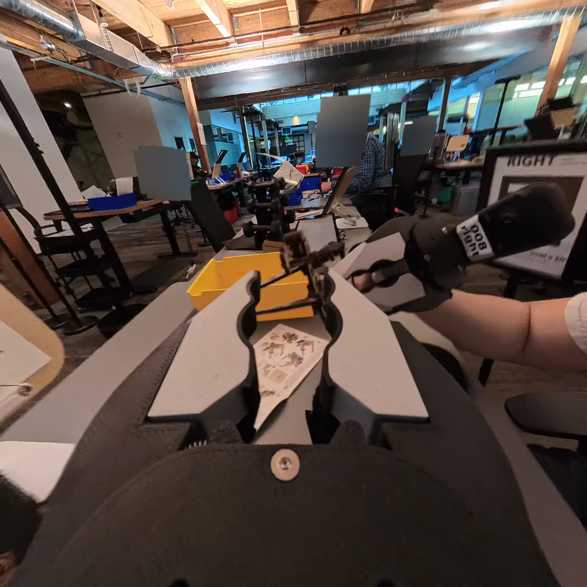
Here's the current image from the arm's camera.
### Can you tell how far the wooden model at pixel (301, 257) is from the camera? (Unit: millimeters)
around 168 mm

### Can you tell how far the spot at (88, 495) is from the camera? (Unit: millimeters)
around 49 mm

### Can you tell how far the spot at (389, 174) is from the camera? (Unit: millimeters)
around 1848 mm

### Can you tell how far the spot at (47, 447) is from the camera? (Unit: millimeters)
around 358 mm

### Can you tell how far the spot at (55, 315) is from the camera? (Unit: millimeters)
around 2067 mm

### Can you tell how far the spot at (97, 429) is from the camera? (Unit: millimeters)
around 60 mm

